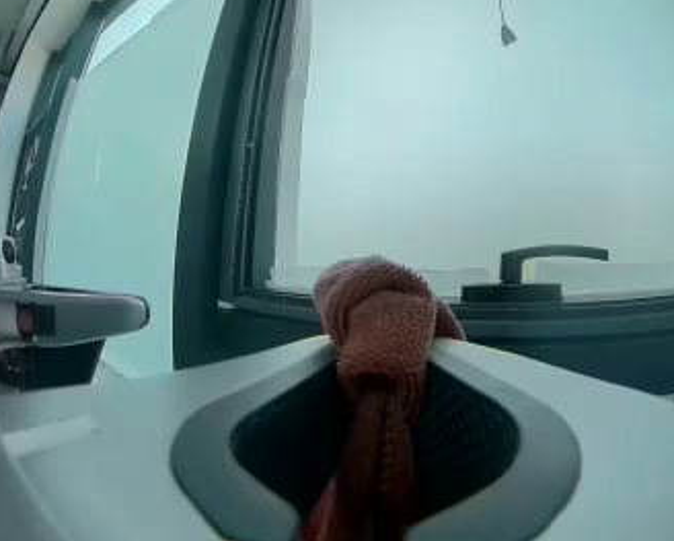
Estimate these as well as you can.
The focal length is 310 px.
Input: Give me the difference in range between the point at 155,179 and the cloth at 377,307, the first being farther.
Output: That's about 66.5 cm.
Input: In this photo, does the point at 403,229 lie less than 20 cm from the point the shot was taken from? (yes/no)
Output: No.
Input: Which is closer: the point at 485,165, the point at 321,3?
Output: The point at 485,165 is closer.
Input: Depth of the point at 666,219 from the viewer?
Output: Maybe 25.8 cm.
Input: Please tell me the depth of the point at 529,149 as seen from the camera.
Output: Roughly 33.9 cm from the viewpoint.
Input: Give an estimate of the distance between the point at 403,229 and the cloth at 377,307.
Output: I get 36.3 cm.
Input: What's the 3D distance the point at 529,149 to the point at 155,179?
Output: They're about 85.3 cm apart.
